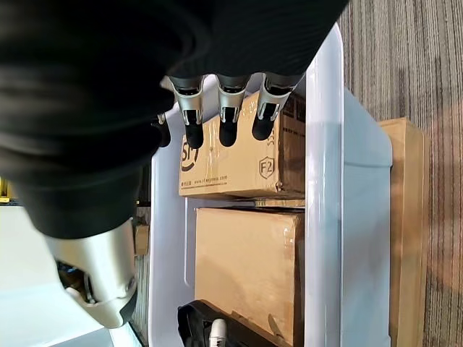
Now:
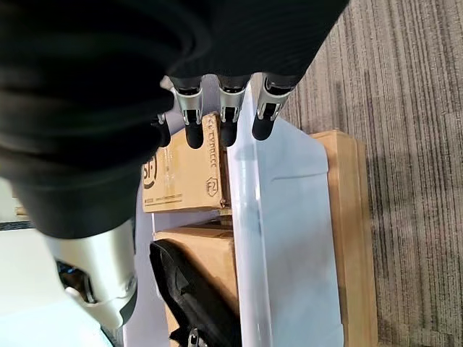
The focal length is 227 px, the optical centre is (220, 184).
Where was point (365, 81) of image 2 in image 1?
[435, 68]
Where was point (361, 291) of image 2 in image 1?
[413, 302]
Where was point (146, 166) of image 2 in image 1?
[186, 148]
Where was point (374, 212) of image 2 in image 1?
[433, 217]
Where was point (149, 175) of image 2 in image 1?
[189, 156]
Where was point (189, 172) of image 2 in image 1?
[237, 152]
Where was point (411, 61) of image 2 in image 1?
out of view
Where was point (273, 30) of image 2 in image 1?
on the gripper
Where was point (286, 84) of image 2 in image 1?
on the gripper
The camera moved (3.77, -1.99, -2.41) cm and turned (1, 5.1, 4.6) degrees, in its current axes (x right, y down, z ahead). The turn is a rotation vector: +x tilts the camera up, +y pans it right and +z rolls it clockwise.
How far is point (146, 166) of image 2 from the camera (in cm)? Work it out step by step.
In image 1: (186, 148)
Lens distortion: small
With the camera's turn undone = (186, 148) rotated by (-1, -5.1, -4.6) degrees = (162, 155)
Parallax in x = 162 - 146 = 16 px
Pixels from centre = 162 - 220 = -58 px
Depth = (focal length * move right - pixels from centre * move ahead) / parallax = (227 * 3.77 - (-58) * (-2.41)) / 16 = (855.79 - 139.78) / 16 = 716.01 / 16 = 44.8 cm
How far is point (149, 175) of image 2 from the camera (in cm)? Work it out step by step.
In image 1: (189, 156)
Lens distortion: small
With the camera's turn undone = (189, 156) rotated by (-1, -5.1, -4.6) degrees = (166, 163)
Parallax in x = 166 - 149 = 17 px
Pixels from centre = 166 - 220 = -54 px
Depth = (focal length * move right - pixels from centre * move ahead) / parallax = (227 * 3.77 - (-54) * (-2.41)) / 17 = (855.79 - 130.14) / 17 = 725.65 / 17 = 42.7 cm
